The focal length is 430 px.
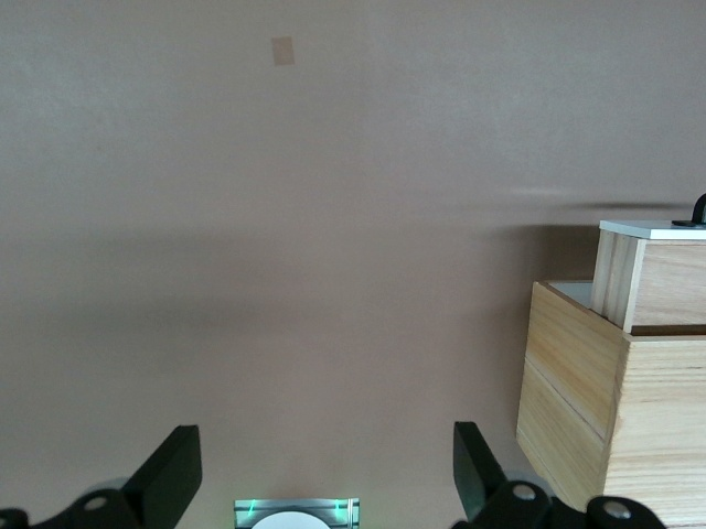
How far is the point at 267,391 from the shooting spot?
0.618 meters

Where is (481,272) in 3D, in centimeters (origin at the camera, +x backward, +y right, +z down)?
(-58.4, 17.1, 0.5)

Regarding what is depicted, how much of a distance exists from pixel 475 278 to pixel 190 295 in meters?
0.389

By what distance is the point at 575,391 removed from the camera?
491 mm

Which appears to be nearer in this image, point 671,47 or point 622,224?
point 622,224

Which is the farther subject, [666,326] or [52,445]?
[52,445]

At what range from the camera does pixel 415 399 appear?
2.070 ft

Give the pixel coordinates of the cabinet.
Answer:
[585,409]

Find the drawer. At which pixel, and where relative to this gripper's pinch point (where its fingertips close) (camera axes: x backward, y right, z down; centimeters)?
(662, 281), offset (-29.3, 34.0, -4.9)

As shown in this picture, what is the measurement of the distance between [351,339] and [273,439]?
19.9 centimetres

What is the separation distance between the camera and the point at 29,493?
645 millimetres

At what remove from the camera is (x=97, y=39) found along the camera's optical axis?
0.491 meters

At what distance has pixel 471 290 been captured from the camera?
0.590m

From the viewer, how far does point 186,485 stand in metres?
0.138

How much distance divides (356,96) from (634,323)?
1.355 feet

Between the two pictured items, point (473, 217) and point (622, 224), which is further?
point (473, 217)

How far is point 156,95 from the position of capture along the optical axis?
50.9cm

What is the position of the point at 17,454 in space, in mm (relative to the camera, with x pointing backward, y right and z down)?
(-627, -501, 274)

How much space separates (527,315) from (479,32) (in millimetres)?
375
